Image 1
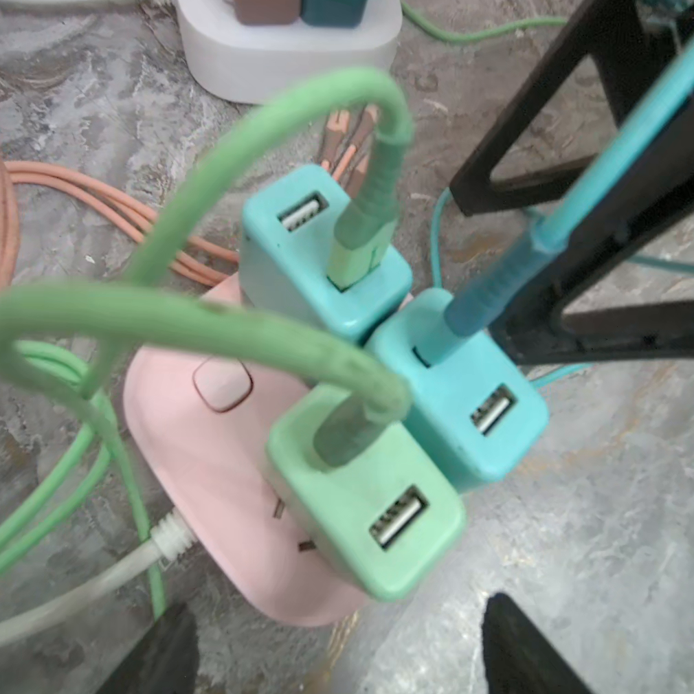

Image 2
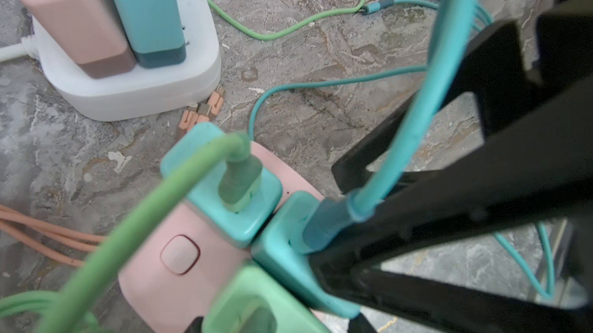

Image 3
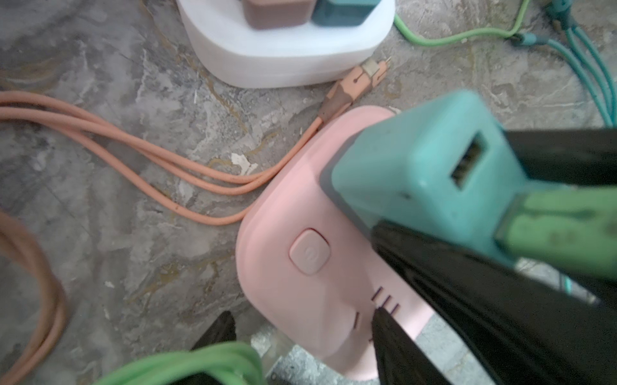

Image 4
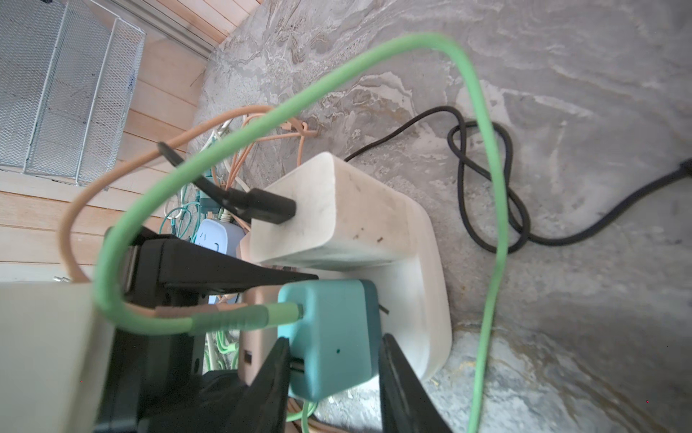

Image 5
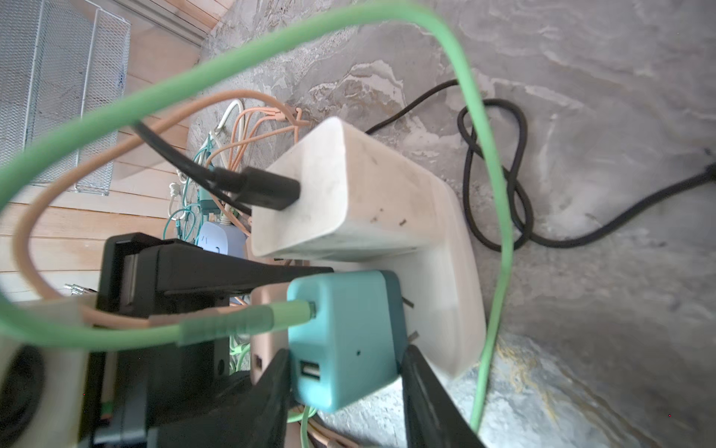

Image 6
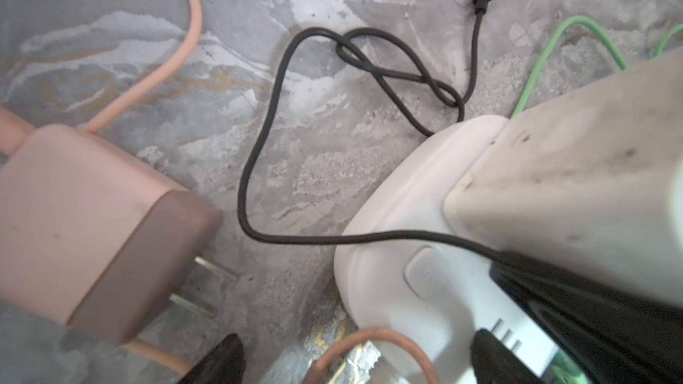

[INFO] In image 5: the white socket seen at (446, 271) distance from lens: 3.9 inches
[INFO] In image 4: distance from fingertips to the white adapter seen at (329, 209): 2.1 inches
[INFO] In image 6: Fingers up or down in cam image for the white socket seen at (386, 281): Up
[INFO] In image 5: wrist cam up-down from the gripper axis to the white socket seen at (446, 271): 1.0 inches up
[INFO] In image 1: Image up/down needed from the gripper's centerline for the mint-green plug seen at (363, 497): Up
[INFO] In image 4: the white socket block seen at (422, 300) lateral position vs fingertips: 1.7 inches to the right
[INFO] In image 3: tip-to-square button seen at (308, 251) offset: 0.1 inches to the right, 1.2 inches up, 0.3 inches forward
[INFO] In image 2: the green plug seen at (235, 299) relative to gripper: 0.5 inches to the left, 0.8 inches up, 0.2 inches back
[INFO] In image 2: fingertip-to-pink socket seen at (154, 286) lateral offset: 1.9 inches to the left
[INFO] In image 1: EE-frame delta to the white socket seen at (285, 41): 0.8 inches to the left, 4.3 inches up, 6.3 inches forward
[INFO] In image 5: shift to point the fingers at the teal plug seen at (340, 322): 0.0 inches to the right, 0.9 inches up
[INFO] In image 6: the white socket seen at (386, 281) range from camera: 3.4 inches
